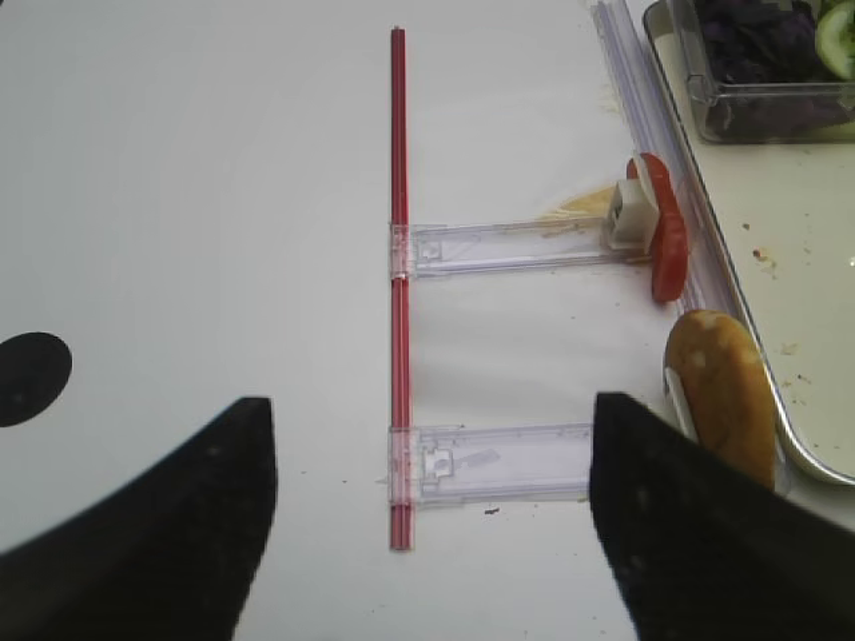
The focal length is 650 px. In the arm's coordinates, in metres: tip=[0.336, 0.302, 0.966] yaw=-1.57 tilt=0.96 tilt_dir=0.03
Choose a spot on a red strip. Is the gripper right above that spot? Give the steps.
Red strip: at (402, 397)
Going straight down, the gripper lands at: (446, 612)
Error right in the image ≈ -0.022 m
Error up in the image ≈ 0.105 m
Image right, in the arm's axes = (cos(yaw), sin(yaw)) = (cos(-1.57), sin(-1.57)) = (0.001, -1.000)
Image up, in the arm's axes = (-sin(yaw), cos(yaw)) = (1.000, 0.001)
Move = error right × image right + error up × image up = -0.022 × (0.001, -1.000) + 0.105 × (1.000, 0.001) = (0.105, 0.022) m
Target = tip + move = (0.336, 0.302) + (0.105, 0.022) = (0.441, 0.324) m
Length of the move = √(0.105² + 0.022²) = 0.107 m
Lined up (within 0.02 m)? 0.107 ≥ 0.02, so no
